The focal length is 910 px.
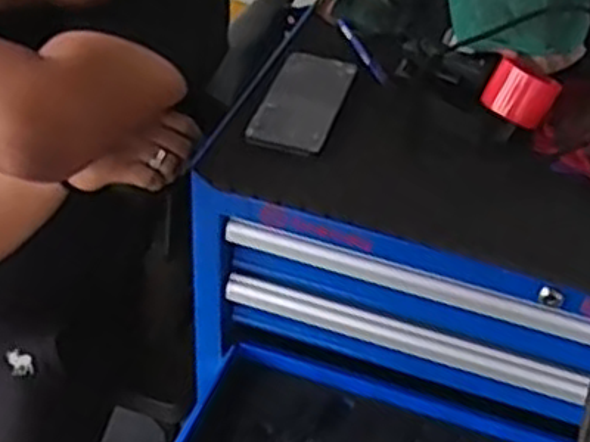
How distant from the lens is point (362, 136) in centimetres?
88.6

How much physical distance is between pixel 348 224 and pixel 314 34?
0.31 metres

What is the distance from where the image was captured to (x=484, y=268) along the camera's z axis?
789 mm

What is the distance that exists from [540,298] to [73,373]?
0.68 meters

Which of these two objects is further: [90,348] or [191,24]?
[90,348]

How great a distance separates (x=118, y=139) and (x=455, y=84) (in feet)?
1.10

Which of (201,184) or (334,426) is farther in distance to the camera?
(334,426)

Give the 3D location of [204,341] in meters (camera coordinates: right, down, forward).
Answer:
(-0.093, 0.125, 0.954)

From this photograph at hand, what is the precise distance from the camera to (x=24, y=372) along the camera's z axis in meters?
1.19

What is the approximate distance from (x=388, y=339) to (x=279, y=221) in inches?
6.37

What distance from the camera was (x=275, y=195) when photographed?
0.83m

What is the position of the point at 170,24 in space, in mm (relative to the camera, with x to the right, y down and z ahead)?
(-131, -208, 968)

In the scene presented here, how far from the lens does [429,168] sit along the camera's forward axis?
85.4 centimetres

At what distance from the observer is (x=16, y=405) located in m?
1.20

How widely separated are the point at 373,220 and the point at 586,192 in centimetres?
19.9

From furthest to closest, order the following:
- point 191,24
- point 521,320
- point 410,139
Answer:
point 191,24, point 410,139, point 521,320

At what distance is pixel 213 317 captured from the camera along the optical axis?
0.94 m

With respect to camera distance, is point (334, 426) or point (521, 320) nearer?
point (521, 320)

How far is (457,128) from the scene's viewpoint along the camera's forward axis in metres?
0.88

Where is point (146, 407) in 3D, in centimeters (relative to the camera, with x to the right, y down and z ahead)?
(-20.3, 25.7, 127.6)

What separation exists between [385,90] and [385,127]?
2.38 inches

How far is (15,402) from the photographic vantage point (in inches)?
47.03

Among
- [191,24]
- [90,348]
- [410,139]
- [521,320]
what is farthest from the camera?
[90,348]
